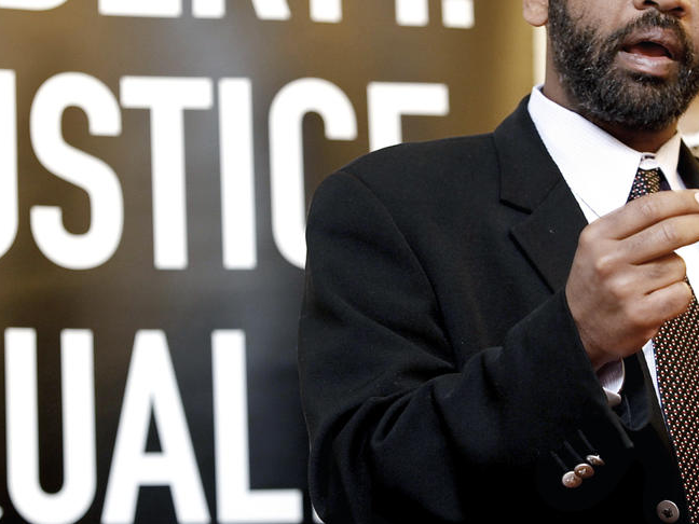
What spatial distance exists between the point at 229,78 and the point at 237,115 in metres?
0.08

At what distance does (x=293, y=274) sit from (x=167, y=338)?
285mm

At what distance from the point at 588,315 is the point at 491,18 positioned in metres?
1.75

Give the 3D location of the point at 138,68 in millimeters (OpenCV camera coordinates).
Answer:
(-435, -401, 2804)

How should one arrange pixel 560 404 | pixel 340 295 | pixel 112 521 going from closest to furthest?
pixel 560 404
pixel 340 295
pixel 112 521

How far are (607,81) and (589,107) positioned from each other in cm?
5

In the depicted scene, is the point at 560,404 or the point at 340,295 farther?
the point at 340,295

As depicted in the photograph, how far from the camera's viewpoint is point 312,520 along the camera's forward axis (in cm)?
275

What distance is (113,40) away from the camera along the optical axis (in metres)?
2.81

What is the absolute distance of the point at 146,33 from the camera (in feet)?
9.25

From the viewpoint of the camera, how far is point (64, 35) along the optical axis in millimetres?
2795

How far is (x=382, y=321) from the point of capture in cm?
151

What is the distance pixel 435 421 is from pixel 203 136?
5.07 ft

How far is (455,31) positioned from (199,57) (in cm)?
56

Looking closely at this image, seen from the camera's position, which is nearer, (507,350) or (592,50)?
(507,350)

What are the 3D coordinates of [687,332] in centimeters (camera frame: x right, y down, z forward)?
(40, 8, 158)

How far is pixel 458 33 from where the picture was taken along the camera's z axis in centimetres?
291

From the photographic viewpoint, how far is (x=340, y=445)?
145 cm

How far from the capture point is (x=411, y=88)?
2874 millimetres

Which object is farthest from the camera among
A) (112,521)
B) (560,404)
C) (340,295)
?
(112,521)

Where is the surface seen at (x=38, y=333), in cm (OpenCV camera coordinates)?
(-61, 14, 271)

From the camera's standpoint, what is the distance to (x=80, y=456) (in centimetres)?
269
